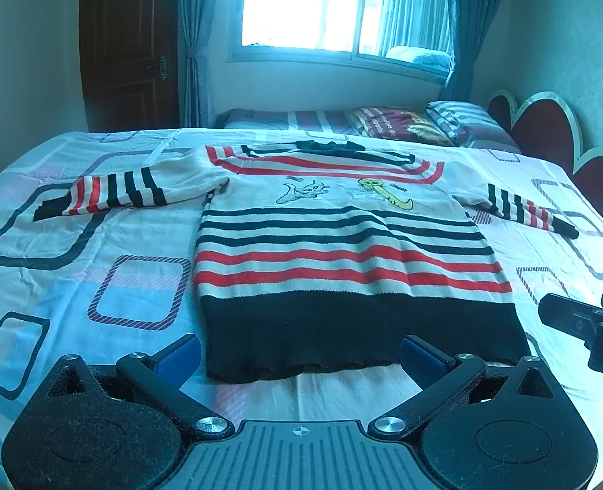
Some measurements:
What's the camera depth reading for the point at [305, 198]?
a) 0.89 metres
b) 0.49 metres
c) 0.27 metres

b

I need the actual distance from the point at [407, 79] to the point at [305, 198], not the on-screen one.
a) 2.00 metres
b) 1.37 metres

a

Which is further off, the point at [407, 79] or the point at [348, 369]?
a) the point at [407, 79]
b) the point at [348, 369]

a

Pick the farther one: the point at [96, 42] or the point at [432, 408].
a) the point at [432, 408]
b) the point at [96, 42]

b

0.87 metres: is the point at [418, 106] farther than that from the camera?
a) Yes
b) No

a

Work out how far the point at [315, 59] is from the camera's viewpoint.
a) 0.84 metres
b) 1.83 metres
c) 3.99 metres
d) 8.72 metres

b

